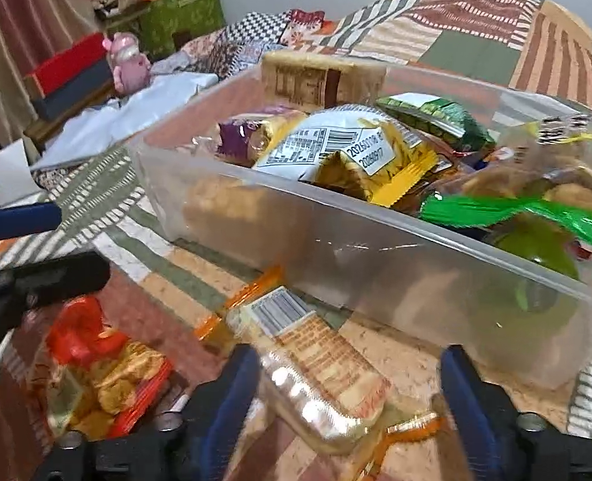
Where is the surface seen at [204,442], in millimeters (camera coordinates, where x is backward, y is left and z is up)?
(-70, 22, -45)

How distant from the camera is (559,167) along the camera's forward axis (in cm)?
9.4

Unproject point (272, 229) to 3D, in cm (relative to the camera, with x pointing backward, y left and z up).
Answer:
(-15.9, 1.1, 0.5)

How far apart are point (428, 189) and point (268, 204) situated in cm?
6.8

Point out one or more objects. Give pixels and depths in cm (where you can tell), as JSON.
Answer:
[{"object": "clear plastic bin", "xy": [386, 252]}, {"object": "orange-edged biscuit packet", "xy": [317, 373], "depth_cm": 12.8}, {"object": "red snack bag", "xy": [98, 373], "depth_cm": 13.7}]

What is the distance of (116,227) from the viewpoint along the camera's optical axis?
10.22 inches

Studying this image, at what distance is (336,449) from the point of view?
4.52 inches

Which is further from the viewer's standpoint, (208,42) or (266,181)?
(208,42)

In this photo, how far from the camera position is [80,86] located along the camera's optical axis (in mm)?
913

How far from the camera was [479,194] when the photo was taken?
0.373 ft

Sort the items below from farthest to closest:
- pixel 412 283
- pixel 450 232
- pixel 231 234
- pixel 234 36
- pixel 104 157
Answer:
pixel 234 36 > pixel 104 157 > pixel 231 234 > pixel 412 283 > pixel 450 232

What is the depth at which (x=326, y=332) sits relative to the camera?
14.2 centimetres

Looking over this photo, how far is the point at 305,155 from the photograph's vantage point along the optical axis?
147 millimetres

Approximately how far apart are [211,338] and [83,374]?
66 mm

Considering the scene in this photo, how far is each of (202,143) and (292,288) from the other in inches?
3.87

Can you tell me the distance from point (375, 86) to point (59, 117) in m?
1.095

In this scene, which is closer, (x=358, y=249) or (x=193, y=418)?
(x=193, y=418)

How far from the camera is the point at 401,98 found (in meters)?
0.178
